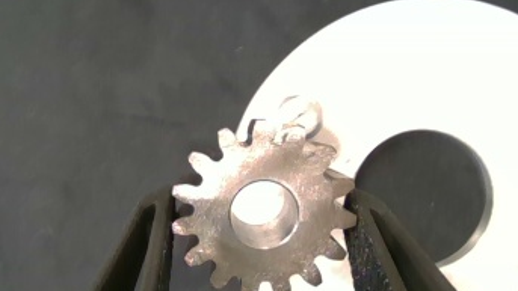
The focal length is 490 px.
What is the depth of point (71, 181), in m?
0.183
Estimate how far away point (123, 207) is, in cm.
18.3
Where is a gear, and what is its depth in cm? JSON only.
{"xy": [263, 249], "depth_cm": 11.2}
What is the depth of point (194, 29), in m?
0.174
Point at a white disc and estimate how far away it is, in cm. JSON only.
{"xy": [440, 65], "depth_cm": 16.4}
